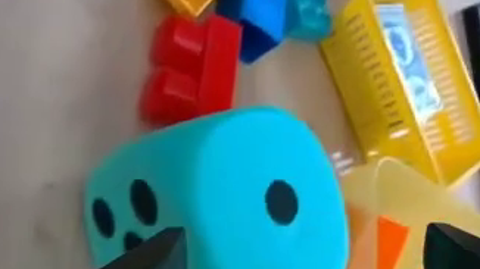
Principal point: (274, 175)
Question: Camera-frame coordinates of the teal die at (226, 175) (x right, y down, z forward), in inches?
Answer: (-0.6, 0.0, 6.4)

